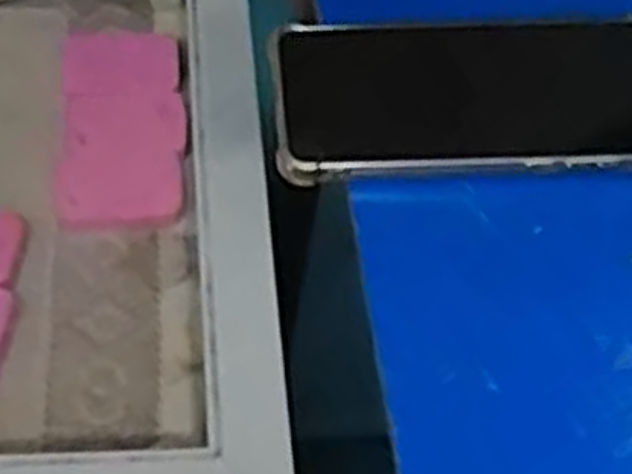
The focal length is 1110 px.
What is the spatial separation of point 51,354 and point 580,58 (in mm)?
305

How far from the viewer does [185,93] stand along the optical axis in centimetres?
67.2

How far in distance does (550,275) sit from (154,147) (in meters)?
0.303

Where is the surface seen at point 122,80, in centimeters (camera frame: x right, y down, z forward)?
(-11.9, -9.7, 67.2)

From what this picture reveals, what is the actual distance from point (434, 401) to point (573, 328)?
0.203 ft

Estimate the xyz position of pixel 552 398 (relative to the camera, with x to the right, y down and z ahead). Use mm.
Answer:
(79, 54, 387)

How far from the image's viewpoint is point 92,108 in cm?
66.0

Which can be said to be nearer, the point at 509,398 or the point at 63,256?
the point at 509,398

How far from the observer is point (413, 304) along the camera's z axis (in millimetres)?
396

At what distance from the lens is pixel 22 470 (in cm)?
49.7

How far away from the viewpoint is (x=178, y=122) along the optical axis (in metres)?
0.663

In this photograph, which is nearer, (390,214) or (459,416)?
(459,416)

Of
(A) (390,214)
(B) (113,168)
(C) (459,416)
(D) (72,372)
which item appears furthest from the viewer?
(B) (113,168)

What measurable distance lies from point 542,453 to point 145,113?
1.196 feet

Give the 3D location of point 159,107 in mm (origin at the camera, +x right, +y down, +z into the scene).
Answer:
(-95, -78, 663)

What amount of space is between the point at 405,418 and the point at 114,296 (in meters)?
0.273

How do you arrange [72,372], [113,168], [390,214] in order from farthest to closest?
[113,168] → [72,372] → [390,214]

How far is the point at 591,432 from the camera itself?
38.2 cm

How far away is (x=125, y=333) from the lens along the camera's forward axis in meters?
0.596

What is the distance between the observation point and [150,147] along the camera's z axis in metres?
0.651

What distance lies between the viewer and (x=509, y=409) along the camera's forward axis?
15.07 inches

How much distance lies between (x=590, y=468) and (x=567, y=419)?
0.017 metres
